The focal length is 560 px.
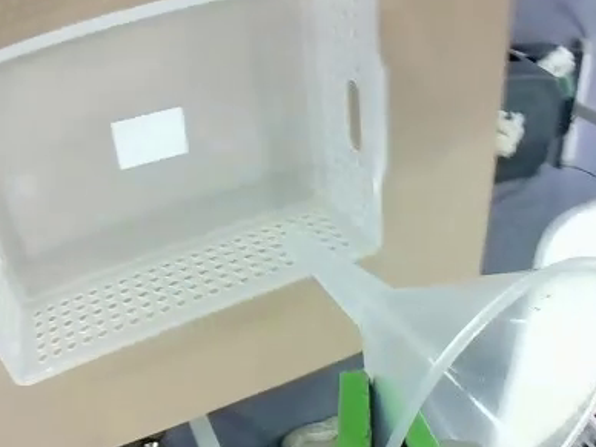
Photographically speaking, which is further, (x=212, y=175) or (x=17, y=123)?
(x=212, y=175)

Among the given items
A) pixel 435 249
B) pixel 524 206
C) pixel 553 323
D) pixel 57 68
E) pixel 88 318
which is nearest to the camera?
pixel 553 323

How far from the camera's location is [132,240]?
415mm

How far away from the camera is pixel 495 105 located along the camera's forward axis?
0.51 meters

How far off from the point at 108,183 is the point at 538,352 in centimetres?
31.8

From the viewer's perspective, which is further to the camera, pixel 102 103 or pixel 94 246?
pixel 94 246

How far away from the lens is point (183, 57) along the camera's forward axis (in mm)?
368

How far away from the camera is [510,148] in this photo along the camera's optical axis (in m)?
1.16

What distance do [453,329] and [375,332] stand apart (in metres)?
0.03

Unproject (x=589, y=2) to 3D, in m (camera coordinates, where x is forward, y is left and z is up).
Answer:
(1.546, -0.920, 0.745)

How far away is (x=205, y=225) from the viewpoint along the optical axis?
437 mm

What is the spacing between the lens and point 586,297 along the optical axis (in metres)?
0.15

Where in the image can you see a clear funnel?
(527, 354)

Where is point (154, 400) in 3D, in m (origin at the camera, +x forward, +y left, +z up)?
(0.495, 0.138, -0.163)

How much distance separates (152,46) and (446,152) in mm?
284

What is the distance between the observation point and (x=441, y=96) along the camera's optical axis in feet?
1.55

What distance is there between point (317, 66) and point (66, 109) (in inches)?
7.20

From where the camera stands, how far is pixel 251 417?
1704 millimetres
